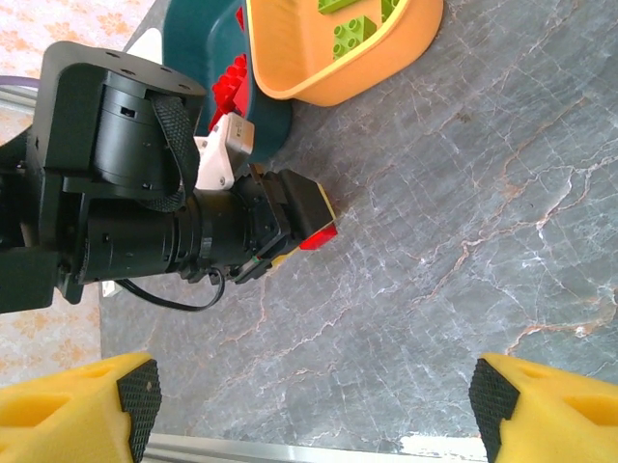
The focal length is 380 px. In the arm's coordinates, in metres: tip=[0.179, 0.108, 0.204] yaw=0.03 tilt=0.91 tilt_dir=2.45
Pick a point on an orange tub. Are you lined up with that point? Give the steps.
Orange tub: pixel (293, 39)
Going straight down, the gripper lands at: (530, 305)
Gap right in the picture ~ -0.193 m
Gap up in the picture ~ 0.247 m
Picture right, in the arm's axes = (cos(yaw), sin(yaw)) = (cos(0.03), sin(0.03)) = (1.000, 0.030)
Picture up, in the arm's axes = (-sin(yaw), cos(yaw)) = (-0.030, 1.000)
Move = gap right * picture right + gap up * picture up = -0.193 * (1.000, 0.030) + 0.247 * (-0.030, 1.000) = (-0.200, 0.241) m
Goal = tip + move = (0.179, 0.108) + (-0.200, 0.241) = (-0.021, 0.349) m
Length of the move = sqrt((-0.200)**2 + 0.241**2) = 0.313 m
Lined up (within 0.02 m)? 0.313 >= 0.02, so no
